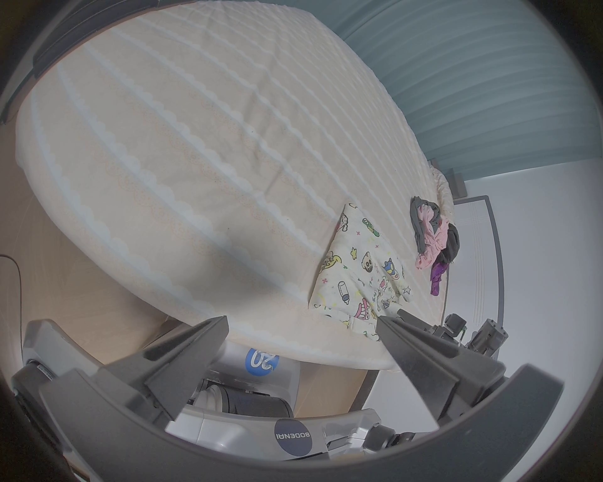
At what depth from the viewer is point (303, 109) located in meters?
0.282

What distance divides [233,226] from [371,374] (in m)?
1.430

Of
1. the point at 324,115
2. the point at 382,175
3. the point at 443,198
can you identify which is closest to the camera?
the point at 324,115

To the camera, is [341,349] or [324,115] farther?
[324,115]

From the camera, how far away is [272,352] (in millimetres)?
219

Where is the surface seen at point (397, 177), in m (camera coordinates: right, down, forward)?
(0.358, -0.234, 0.522)

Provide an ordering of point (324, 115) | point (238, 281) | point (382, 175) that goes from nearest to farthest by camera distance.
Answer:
point (238, 281) < point (324, 115) < point (382, 175)

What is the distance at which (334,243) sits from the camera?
10.40 inches

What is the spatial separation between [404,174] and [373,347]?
0.649m

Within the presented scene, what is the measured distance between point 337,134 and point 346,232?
246 mm

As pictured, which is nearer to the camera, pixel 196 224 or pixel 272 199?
pixel 196 224

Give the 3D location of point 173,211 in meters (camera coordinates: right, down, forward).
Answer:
(-0.139, -0.033, 0.151)

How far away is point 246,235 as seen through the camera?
0.653ft

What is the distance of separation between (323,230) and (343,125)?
0.298m

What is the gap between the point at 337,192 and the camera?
0.310 m

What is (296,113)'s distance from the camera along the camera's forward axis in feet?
0.885

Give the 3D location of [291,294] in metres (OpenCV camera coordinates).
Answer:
(-0.012, 0.077, 0.229)

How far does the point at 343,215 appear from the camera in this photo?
295 millimetres

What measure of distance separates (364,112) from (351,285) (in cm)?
57.3

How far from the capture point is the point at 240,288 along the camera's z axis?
18.9cm

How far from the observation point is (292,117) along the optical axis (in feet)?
0.862

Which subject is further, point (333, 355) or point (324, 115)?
point (324, 115)

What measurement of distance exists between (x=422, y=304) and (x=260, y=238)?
78.0 cm
